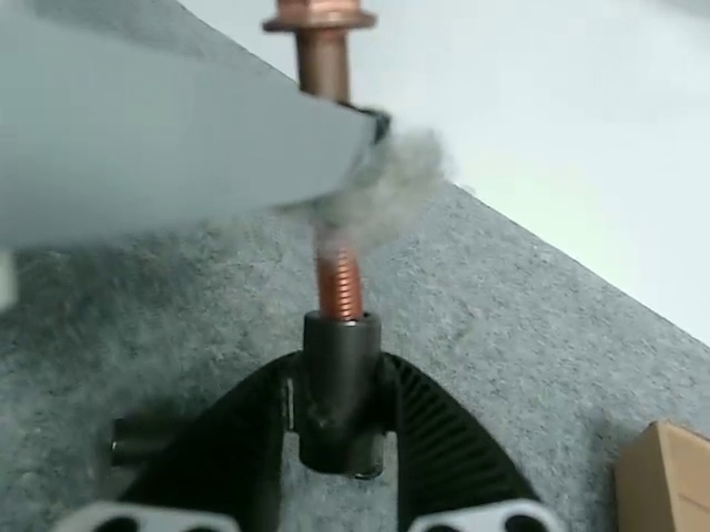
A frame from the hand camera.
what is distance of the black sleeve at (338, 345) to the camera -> 10.4 centimeters.
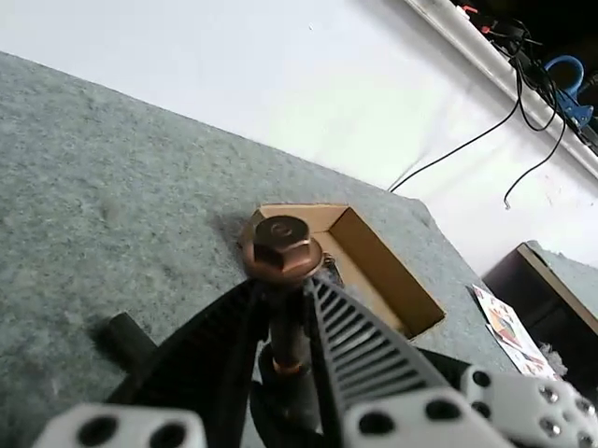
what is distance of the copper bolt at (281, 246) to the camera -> 10.0 centimeters.
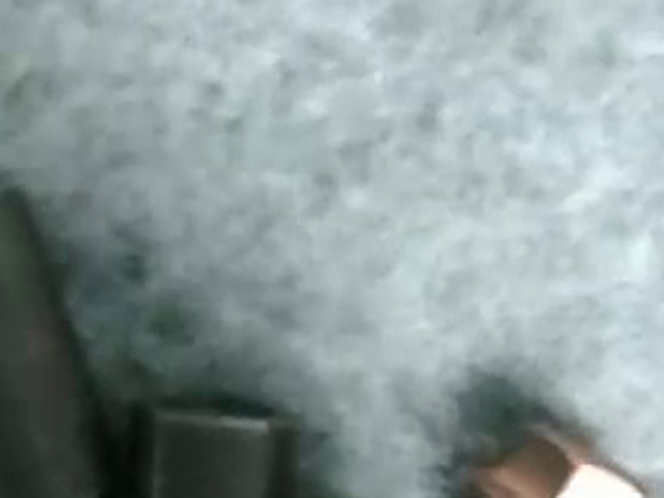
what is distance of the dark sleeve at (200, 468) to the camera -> 10.1 centimeters.
